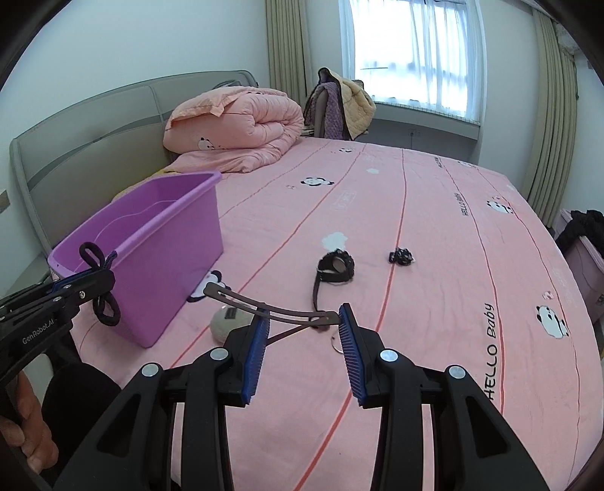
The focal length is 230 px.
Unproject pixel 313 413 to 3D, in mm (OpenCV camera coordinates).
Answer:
(13, 195, 243)

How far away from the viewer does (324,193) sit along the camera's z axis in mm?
760

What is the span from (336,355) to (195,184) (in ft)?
1.49

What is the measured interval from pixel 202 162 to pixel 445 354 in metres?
1.20

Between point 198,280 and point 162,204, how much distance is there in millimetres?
255

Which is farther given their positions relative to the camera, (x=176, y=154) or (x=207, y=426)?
(x=176, y=154)

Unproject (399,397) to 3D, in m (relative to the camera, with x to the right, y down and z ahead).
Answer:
(0.028, 0.041, 0.055)

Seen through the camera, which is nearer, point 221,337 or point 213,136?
point 221,337

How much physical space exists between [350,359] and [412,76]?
10.058 feet

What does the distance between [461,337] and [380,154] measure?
3.801 feet

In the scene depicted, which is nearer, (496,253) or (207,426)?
(207,426)

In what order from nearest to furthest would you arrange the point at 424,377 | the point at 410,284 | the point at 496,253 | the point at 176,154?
the point at 424,377
the point at 410,284
the point at 496,253
the point at 176,154

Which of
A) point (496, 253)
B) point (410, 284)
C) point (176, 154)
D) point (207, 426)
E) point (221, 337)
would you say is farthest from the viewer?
point (176, 154)

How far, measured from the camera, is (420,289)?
400mm

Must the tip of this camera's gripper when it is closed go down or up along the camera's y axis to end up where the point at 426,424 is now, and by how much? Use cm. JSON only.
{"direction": "down", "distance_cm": 18.2}

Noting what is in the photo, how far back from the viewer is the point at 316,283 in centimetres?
41.3

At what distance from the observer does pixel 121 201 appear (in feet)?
1.33

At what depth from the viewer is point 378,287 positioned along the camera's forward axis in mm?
414

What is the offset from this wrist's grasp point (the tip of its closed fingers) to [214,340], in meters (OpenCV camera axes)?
(-0.143, 0.095, 0.205)

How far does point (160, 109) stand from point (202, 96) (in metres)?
0.41

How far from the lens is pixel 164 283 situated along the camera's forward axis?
33.3cm

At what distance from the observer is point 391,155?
1.20 metres

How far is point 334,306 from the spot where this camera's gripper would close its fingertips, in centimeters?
26.5

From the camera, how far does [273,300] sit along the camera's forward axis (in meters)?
0.40

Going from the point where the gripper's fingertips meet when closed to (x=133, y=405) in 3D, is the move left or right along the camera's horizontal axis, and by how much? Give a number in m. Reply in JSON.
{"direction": "left", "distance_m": 0.055}

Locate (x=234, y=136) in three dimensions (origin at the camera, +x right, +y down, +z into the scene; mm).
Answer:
(-322, -562, 942)

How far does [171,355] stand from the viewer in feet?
1.00
